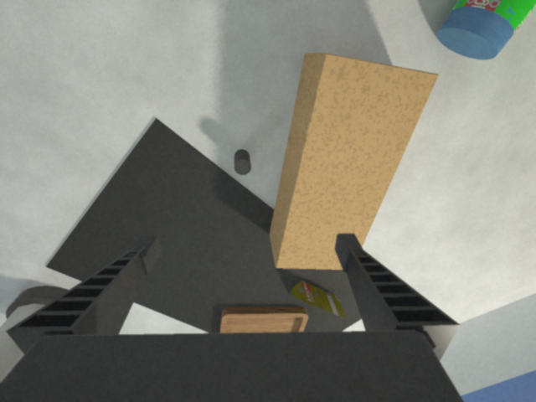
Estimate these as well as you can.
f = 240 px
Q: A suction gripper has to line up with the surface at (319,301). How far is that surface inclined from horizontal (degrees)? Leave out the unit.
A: 90
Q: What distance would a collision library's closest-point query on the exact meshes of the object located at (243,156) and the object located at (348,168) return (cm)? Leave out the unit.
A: 3.7
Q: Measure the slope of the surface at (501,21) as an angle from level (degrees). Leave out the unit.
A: 11
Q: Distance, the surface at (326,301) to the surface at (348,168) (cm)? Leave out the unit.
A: 23.4
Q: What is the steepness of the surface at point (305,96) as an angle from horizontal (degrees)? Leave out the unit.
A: 90
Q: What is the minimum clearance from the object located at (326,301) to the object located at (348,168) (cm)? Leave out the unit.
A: 8.3
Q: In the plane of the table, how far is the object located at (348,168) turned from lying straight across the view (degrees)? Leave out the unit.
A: 81
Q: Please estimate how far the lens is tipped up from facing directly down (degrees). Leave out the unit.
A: 32
